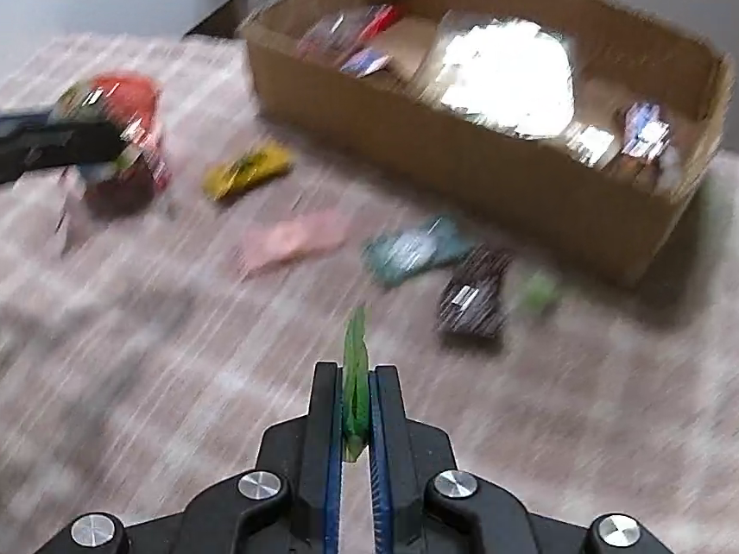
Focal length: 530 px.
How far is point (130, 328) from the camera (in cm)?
23.2
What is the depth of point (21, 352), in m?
0.22
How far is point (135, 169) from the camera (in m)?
0.28
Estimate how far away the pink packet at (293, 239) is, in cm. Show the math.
Actual size ≈ 5.8 cm
Edges: (238, 258), (350, 221)
Size in the image = √((350 − 238)² + (258 − 221)²) = 118 px
Distance = focal length × actual size / size in the image = 530 × 5.8 / 118 = 26.1 cm
